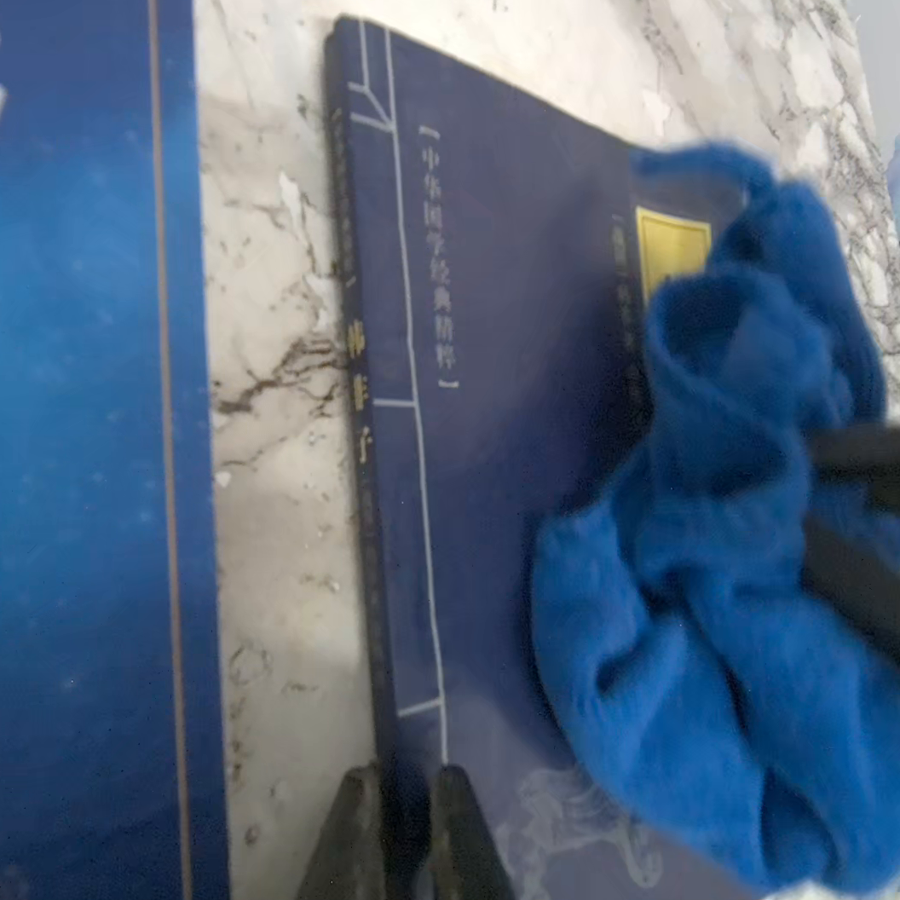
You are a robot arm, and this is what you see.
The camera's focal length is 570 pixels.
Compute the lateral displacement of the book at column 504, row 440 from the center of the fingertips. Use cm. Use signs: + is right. 2.2
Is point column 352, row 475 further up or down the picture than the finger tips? up
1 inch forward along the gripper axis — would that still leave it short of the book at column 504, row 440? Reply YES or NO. YES
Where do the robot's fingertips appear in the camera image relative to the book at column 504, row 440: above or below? below
